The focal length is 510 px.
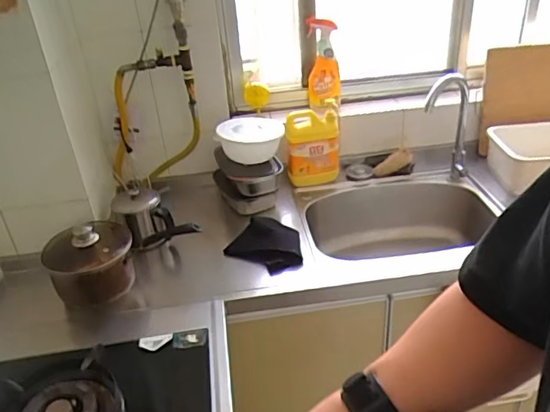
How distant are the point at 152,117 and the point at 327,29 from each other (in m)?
0.603

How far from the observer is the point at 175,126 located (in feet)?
4.754

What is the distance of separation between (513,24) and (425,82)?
1.611 ft

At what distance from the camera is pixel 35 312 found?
3.841 feet

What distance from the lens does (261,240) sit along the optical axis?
4.071 ft

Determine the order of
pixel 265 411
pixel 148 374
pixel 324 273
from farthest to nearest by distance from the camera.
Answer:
pixel 148 374
pixel 265 411
pixel 324 273

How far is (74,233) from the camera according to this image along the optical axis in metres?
1.083

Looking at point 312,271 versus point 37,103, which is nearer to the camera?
point 37,103

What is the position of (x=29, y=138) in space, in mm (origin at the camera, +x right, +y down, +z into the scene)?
(-539, -149, 1112)

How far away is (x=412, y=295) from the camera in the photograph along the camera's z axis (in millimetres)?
1230

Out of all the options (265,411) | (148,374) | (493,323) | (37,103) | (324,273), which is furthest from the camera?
(148,374)

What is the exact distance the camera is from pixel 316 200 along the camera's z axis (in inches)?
60.01

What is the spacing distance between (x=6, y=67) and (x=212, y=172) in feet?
2.270

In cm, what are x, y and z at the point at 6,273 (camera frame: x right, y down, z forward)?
(-65.2, 16.3, 122.9)

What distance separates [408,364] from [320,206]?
43.37 inches

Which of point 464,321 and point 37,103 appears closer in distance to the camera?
point 464,321

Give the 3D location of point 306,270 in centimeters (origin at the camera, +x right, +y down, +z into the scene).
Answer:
(7.6, 15.4, 121.0)

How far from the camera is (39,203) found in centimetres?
120.4

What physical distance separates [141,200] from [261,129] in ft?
1.236

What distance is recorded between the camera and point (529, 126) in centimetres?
165.6

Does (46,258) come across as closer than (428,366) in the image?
No

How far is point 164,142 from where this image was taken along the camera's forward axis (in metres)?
1.472

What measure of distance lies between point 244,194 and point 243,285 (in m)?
0.256
